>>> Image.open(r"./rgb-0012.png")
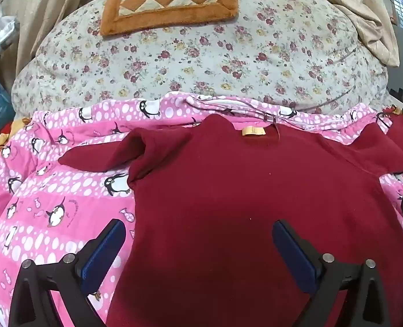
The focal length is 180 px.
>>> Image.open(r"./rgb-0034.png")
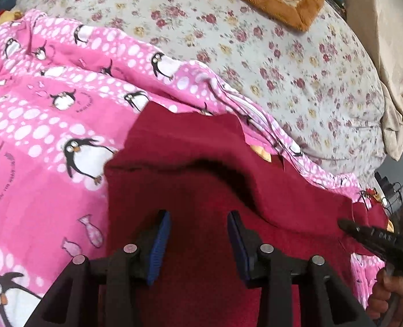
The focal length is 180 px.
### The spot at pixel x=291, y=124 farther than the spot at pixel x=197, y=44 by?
2.6 inches, approximately.

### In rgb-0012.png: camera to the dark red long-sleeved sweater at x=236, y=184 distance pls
Maybe 8.2 inches.

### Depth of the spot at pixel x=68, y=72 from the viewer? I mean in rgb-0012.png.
Roughly 15.6 inches.

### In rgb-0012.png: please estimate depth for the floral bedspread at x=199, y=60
I'd say 15.6 inches.

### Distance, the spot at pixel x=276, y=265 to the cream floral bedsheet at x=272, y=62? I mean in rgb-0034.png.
Around 15.8 inches, point to point.

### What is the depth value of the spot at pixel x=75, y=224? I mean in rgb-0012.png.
6.6 inches, roughly.

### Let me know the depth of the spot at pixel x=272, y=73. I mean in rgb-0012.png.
I'd say 15.3 inches.

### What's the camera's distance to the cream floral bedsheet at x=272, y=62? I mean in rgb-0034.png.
13.0 inches or so.

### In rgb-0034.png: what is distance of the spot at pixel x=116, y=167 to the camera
Somewhere near 5.2 inches.

